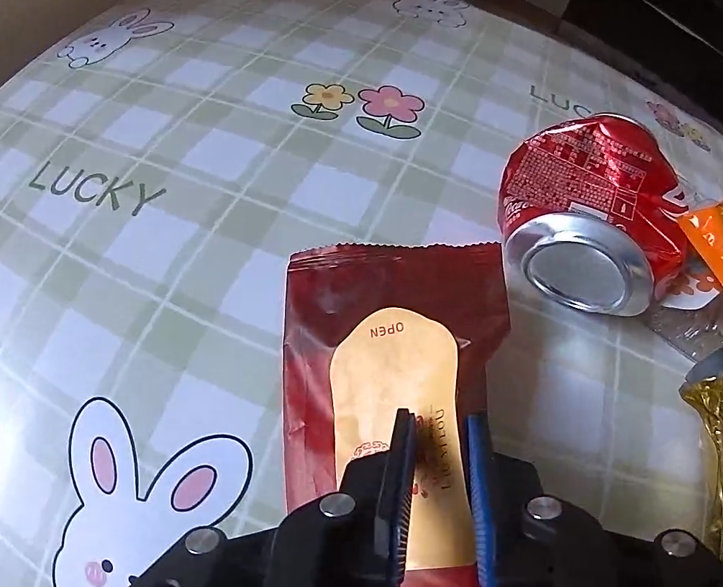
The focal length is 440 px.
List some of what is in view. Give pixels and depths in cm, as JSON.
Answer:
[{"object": "round tabletop", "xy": [167, 276], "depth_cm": 17.5}, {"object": "dark red snack wrapper", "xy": [394, 375], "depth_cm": 12.7}, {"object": "crushed red soda can", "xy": [585, 231], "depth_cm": 15.1}]

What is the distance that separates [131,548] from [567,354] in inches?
7.66

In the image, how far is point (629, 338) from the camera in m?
0.190

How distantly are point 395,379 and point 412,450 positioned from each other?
3.0cm

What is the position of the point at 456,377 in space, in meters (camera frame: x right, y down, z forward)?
(0.026, 0.023, 0.120)

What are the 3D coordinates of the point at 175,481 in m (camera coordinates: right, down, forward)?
(-0.067, 0.063, 0.135)

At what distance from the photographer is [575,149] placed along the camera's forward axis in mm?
193

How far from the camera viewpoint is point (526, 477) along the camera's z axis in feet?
0.276

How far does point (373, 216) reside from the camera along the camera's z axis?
0.206m

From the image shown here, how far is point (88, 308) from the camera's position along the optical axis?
0.163m

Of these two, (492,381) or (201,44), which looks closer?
(492,381)

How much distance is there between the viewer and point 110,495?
0.418 ft

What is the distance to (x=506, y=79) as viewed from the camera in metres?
0.302

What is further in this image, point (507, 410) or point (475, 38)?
point (475, 38)

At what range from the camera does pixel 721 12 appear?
1.037 metres

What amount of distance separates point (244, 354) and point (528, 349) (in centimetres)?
11.7

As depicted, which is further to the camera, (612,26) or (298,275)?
(612,26)

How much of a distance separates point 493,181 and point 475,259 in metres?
0.097
